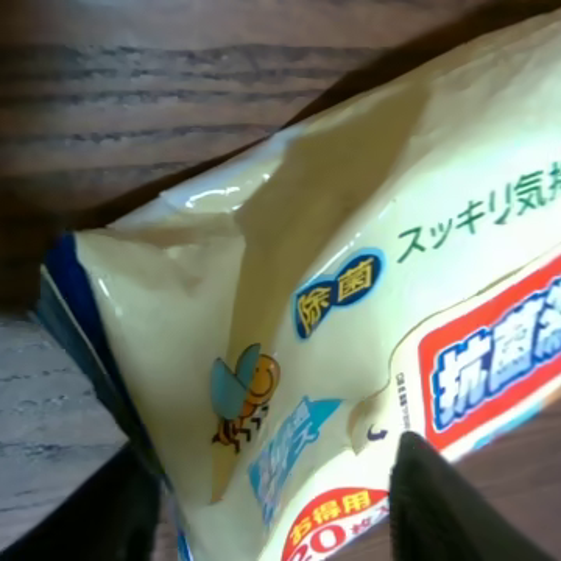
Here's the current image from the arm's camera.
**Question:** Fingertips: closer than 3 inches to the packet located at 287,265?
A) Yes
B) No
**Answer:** A

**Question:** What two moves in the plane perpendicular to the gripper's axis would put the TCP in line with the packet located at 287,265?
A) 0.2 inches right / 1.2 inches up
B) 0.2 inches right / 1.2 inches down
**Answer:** A

